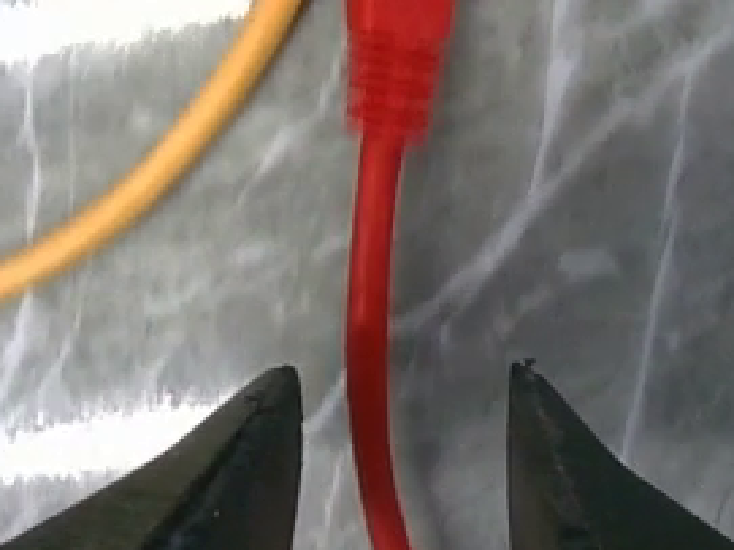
Which has the lower depth value, point (158, 413) or point (599, 513)? Answer in JSON.
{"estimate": "point (599, 513)"}
Given point (293, 377) and point (432, 513), return the one closer to the camera. Answer in JSON.
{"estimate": "point (293, 377)"}
Give me the range from the camera to point (459, 367). Give it in inches. Answer in JSON.
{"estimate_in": 6.6}
What is the depth value of point (136, 142) (inches)? Answer in JSON.
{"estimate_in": 6.4}
